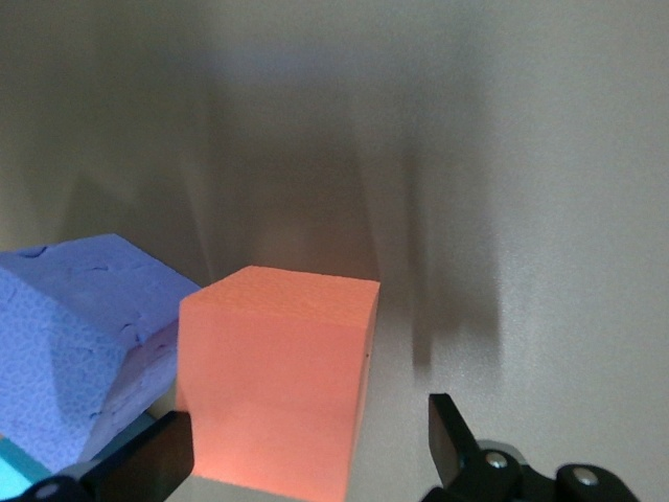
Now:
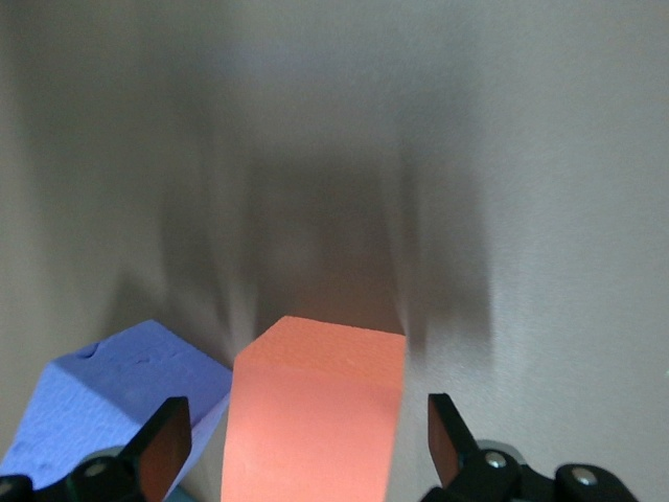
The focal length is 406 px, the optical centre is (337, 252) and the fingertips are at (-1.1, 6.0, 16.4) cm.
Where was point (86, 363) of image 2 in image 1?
[29, 262]
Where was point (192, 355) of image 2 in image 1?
[159, 269]
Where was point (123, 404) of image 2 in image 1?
[70, 303]
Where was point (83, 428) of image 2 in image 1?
[25, 330]
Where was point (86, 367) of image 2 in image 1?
[29, 266]
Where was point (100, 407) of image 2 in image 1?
[43, 306]
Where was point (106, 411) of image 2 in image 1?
[49, 310]
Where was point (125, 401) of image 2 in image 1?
[73, 300]
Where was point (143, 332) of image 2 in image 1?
[103, 243]
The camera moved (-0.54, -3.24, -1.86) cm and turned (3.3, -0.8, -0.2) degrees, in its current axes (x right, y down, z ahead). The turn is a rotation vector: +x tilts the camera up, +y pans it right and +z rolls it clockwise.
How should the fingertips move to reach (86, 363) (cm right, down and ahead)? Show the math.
Same point in image 1: (29, 262)
Lens distortion: small
Corrected for the turn = (29, 262) rotated by (-3.3, 0.8, 0.2) degrees = (37, 284)
Shift in y = 284 - 363 = -79 px
Pixels from centre = 284 - 252 = 32 px
Depth = (focal length * move down - pixels from centre * move ahead) / shift = (406 * (-3.24) - 32 * (-1.86)) / (-79) = (-1315.44 - (-59.52)) / (-79) = -1255.92 / (-79) = 15.9 cm
Right of the camera = (x - centre x) * depth / focal length = (86 - 337) * 15.9 / 406 = -9.8 cm
Down from the camera = (y - centre y) * depth / focal length = (363 - 252) * 15.9 / 406 = 4.3 cm
From the fingertips = (right, down, depth) - fingertips = (-9.8, 4.3, 15.9) - (-1.1, 6.0, 16.4) = (-8.7, -1.7, -0.5) cm
Would the fingertips close on that exact spot? no
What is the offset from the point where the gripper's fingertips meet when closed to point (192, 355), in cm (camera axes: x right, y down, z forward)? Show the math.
Same point in image 1: (159, 269)
Lens distortion: small
Corrected for the turn = (159, 269) rotated by (-3.3, 0.8, 0.2) degrees = (165, 292)
Shift in y = 292 - 355 = -63 px
Pixels from centre = 292 - 252 = 40 px
Depth = (focal length * move down - pixels from centre * move ahead) / shift = (406 * (-3.24) - 40 * (-1.86)) / (-63) = (-1315.44 - (-74.4)) / (-63) = -1241.04 / (-63) = 19.7 cm
Right of the camera = (x - centre x) * depth / focal length = (192 - 337) * 19.7 / 406 = -7.0 cm
Down from the camera = (y - centre y) * depth / focal length = (355 - 252) * 19.7 / 406 = 5.0 cm
From the fingertips = (right, down, depth) - fingertips = (-7.0, 5.0, 19.7) - (-1.1, 6.0, 16.4) = (-5.9, -1.0, 3.3) cm
Would the fingertips close on that exact spot? no
